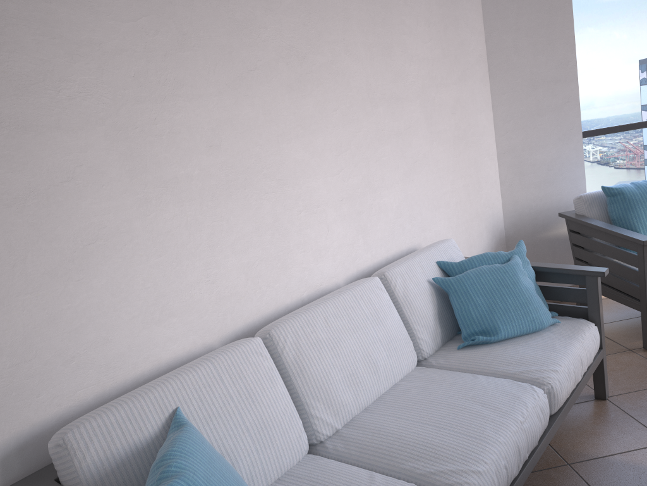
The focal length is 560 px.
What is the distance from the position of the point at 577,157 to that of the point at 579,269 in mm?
1519

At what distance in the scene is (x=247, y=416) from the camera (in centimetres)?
157

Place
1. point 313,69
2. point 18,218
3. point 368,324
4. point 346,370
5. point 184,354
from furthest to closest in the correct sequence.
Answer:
1. point 313,69
2. point 368,324
3. point 346,370
4. point 184,354
5. point 18,218

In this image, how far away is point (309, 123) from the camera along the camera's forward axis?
220 centimetres

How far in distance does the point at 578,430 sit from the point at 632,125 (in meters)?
2.64

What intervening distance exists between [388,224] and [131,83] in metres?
1.39

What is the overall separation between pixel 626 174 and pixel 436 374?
114 inches

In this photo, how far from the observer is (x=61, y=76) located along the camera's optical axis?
1.45 metres

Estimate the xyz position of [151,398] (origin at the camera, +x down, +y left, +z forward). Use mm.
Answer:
(395, 435, 1422)

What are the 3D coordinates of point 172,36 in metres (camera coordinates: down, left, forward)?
(-0.63, 0.46, 1.71)

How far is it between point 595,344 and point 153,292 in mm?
1789

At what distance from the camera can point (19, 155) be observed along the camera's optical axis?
1.37 metres

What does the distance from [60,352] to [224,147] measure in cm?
81

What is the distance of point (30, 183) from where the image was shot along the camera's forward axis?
138cm

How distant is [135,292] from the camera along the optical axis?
5.27ft

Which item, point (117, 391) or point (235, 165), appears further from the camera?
point (235, 165)

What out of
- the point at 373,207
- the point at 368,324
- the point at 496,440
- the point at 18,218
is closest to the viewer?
the point at 18,218

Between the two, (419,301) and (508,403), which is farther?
(419,301)

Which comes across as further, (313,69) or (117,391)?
(313,69)

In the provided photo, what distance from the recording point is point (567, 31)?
3.55 m

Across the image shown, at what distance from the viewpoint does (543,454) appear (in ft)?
7.15

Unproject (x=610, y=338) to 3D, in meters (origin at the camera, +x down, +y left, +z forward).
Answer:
(0.53, -1.60, 3.13)

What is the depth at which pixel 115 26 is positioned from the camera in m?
1.57
